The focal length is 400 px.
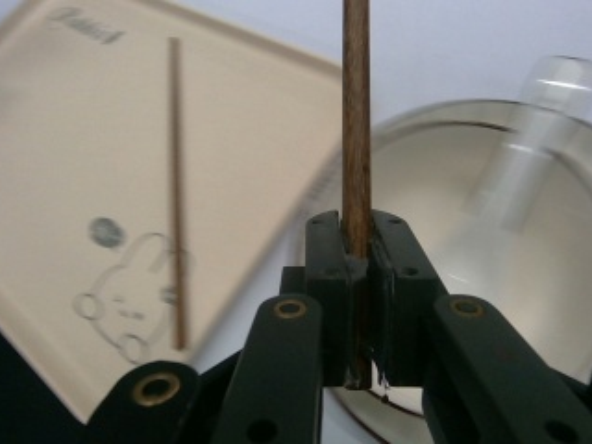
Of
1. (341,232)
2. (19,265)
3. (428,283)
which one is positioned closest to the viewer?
(428,283)

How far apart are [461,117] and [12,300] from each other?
320mm

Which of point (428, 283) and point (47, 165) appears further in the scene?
point (47, 165)

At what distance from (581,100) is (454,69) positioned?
8.0cm

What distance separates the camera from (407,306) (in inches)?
2.97

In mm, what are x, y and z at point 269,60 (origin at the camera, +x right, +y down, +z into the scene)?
(-20, -123, 306)

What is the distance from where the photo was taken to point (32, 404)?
25.8 centimetres

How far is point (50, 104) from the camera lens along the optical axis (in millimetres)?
358

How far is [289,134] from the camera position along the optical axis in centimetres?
27.7

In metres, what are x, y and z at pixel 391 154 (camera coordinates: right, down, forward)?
(0.043, -0.030, 0.178)

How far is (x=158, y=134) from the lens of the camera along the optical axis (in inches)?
12.25

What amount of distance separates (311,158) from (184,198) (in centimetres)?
9.3

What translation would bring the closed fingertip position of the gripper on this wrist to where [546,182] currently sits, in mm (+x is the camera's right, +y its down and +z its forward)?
(88, -23, 48)

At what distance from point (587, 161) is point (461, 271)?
0.305 feet

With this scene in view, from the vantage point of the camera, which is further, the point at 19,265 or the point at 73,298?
the point at 19,265

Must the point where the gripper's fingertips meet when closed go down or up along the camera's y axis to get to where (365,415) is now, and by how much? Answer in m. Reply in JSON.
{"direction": "down", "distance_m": 0.077}

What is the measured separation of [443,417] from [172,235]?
0.767 ft

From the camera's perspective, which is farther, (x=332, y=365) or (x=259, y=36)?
(x=259, y=36)

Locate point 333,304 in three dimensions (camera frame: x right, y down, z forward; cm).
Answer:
(0.7, 1.6, 7.8)

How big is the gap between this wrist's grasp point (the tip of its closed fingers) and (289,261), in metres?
0.14

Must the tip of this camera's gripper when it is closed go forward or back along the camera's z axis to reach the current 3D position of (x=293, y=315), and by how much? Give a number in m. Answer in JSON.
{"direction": "back", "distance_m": 0.041}

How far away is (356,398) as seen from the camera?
17.6 cm

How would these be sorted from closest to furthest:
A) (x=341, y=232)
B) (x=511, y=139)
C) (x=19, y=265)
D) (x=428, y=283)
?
(x=428, y=283), (x=341, y=232), (x=511, y=139), (x=19, y=265)

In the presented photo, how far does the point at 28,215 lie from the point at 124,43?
16.7 centimetres

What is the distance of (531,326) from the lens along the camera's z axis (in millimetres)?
187

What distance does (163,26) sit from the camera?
355mm

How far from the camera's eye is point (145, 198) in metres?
0.29
